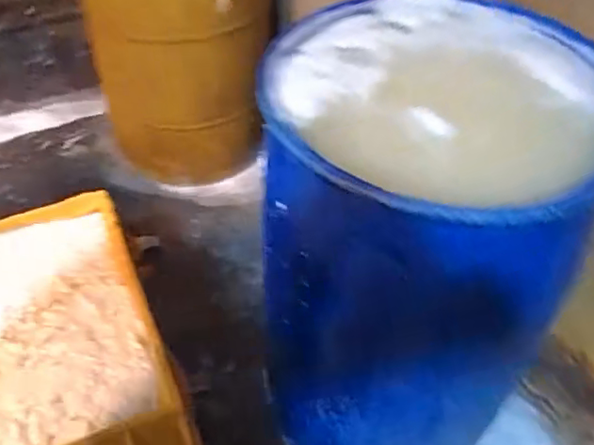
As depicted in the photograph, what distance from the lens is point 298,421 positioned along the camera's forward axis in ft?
4.476

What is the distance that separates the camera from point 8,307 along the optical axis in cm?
108.5

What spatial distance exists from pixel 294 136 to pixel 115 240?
573 millimetres

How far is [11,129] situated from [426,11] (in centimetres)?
184.1

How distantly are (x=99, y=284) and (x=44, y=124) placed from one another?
146.0 cm

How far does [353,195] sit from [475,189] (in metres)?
0.280

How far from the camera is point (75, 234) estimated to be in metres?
1.217

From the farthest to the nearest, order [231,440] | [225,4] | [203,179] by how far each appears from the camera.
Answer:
1. [203,179]
2. [225,4]
3. [231,440]

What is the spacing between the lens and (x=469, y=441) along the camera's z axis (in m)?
1.265

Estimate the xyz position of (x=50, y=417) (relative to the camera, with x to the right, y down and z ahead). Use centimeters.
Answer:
(-40.3, 31.8, 95.1)

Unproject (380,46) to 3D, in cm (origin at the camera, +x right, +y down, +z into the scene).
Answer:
(13.9, -29.5, 101.1)

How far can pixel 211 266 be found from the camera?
5.794ft

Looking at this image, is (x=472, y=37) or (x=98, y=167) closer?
(x=472, y=37)

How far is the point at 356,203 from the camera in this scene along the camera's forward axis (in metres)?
0.780

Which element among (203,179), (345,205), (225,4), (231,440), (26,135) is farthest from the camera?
(26,135)

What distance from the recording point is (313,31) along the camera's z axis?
1.045 meters

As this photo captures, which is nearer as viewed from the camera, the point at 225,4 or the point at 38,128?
the point at 225,4

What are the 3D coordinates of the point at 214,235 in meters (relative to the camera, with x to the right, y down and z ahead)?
(-0.290, 0.046, 2.060)

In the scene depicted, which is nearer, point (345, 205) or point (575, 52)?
point (345, 205)

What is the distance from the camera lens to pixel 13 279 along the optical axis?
3.700 feet

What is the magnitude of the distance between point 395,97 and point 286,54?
0.198 m

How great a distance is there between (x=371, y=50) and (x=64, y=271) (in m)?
0.714

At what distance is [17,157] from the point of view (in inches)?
85.47
